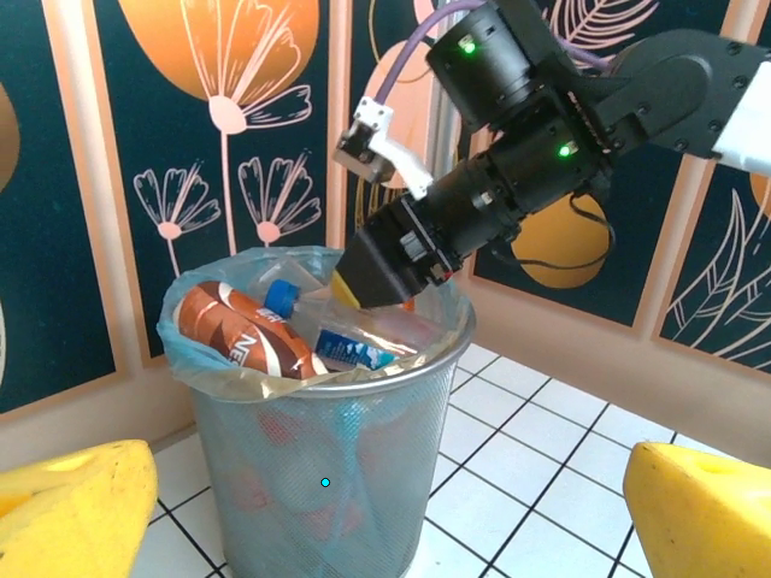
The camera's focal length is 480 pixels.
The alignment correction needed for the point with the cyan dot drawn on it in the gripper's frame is 1.8 in left and 8.2 in down.
